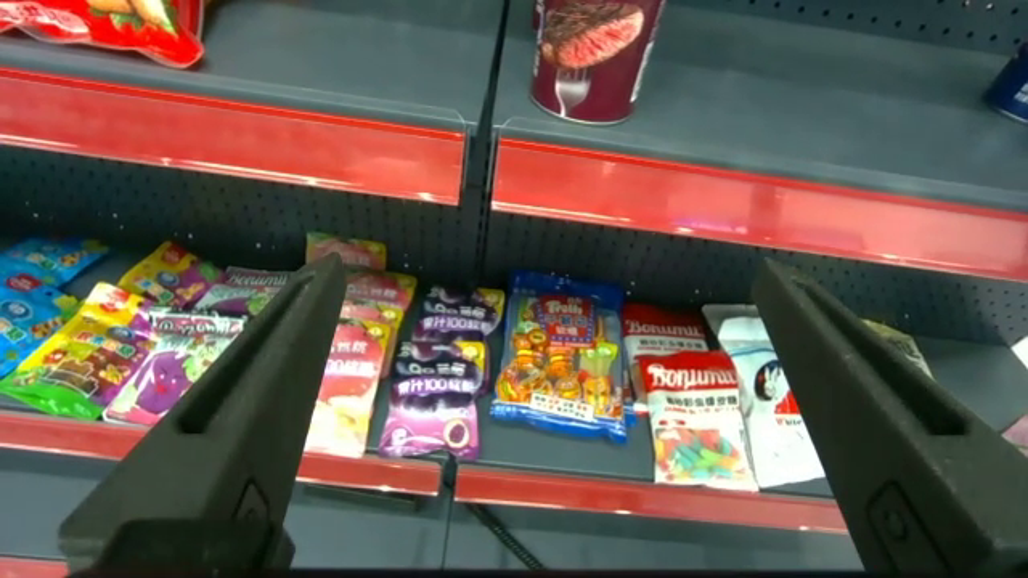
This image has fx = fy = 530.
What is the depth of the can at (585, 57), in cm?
29.3
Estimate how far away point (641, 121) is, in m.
0.324
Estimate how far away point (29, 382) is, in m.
0.615
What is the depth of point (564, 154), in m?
0.287
